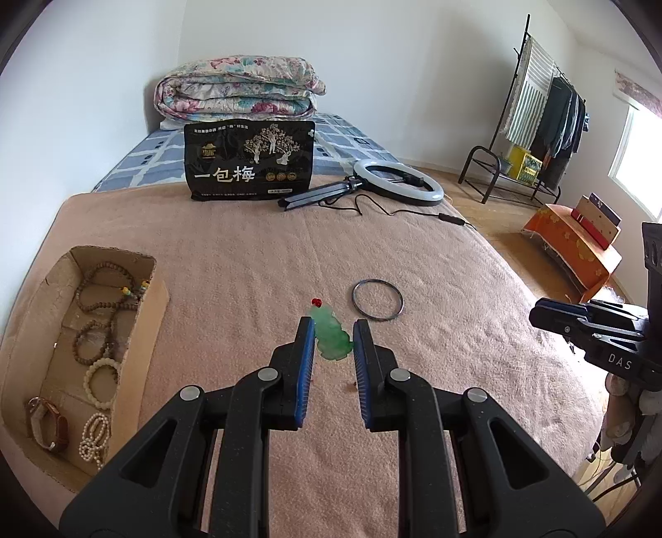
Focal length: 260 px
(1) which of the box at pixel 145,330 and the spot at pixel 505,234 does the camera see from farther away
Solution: the spot at pixel 505,234
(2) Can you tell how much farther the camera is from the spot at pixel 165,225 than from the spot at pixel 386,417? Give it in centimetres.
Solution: approx. 29.6 centimetres
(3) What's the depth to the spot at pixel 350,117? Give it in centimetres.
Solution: approx. 152.2 centimetres
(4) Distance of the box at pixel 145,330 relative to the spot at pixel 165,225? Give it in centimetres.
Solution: approx. 23.7 centimetres
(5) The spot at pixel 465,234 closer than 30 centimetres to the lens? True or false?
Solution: false
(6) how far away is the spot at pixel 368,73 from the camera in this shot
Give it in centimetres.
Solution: approx. 132.1 centimetres
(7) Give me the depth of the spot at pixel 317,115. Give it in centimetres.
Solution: approx. 134.2 centimetres
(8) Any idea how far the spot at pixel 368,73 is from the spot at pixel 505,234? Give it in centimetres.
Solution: approx. 136.4 centimetres
